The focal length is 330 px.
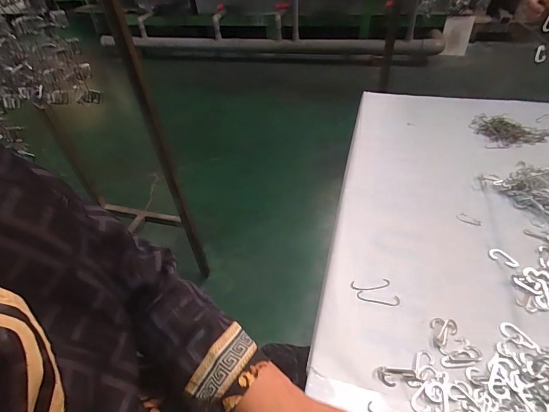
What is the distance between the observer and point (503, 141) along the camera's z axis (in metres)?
0.681

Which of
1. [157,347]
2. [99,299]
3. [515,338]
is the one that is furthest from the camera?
[515,338]

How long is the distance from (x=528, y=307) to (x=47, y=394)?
506 millimetres

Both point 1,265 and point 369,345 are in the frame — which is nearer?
point 1,265

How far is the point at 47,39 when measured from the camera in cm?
69.6

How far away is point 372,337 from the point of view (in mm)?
400

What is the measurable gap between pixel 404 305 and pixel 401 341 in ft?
0.163

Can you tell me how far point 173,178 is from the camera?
1127 millimetres

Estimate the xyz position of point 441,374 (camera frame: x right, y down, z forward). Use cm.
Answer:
(18.4, 18.6, 36.2)

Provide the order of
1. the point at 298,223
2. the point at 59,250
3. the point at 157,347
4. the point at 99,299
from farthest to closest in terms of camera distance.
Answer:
the point at 298,223 → the point at 157,347 → the point at 99,299 → the point at 59,250

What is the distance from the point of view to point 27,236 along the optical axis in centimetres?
21.1

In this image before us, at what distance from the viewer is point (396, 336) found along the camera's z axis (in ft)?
1.312

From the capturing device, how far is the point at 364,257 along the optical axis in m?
0.483

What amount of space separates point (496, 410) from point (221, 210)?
1.631 meters

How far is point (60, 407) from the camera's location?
201 mm

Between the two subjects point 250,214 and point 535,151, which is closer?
point 535,151

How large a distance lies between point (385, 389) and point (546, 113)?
0.740 meters

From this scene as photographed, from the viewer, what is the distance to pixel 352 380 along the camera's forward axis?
0.366m

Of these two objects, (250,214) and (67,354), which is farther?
(250,214)

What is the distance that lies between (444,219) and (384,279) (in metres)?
0.166

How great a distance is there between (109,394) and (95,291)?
0.270 feet

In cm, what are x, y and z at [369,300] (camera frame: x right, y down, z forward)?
(12.6, 12.5, 43.5)

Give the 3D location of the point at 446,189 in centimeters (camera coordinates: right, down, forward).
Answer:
(30.9, -2.9, 59.1)
